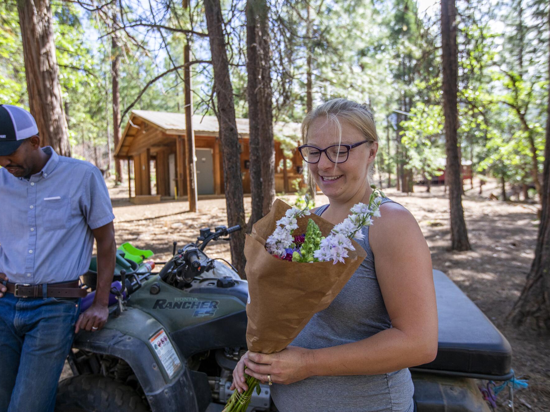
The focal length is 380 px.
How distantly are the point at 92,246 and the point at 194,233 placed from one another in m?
7.19

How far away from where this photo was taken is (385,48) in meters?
24.5

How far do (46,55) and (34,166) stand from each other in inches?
123

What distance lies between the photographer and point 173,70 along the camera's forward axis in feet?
15.7

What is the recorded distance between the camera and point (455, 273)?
21.6 feet

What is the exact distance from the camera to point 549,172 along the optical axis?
3.91 m

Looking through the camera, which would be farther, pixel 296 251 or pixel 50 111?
pixel 50 111

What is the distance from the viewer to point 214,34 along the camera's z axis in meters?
4.48

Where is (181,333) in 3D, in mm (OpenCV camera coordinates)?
(-546, 751, 2185)

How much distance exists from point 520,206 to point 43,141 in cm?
1915

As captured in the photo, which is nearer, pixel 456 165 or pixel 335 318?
pixel 335 318

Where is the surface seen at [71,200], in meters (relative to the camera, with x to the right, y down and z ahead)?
(-1.19, -0.03, 2.17)

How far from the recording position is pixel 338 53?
972cm

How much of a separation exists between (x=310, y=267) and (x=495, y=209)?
60.9 feet

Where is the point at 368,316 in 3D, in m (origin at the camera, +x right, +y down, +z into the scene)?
(0.31, 0.37, 1.25)

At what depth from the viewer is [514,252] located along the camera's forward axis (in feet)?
26.3

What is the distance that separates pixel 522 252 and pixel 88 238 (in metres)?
8.58

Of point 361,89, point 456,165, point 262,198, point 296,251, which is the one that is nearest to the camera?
point 296,251

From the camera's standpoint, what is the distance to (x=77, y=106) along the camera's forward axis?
950 inches

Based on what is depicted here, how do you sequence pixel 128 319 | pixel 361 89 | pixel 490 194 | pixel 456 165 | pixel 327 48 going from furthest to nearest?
1. pixel 490 194
2. pixel 361 89
3. pixel 327 48
4. pixel 456 165
5. pixel 128 319

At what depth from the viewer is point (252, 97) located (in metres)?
5.83

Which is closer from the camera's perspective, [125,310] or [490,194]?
[125,310]

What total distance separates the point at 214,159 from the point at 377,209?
1764 centimetres
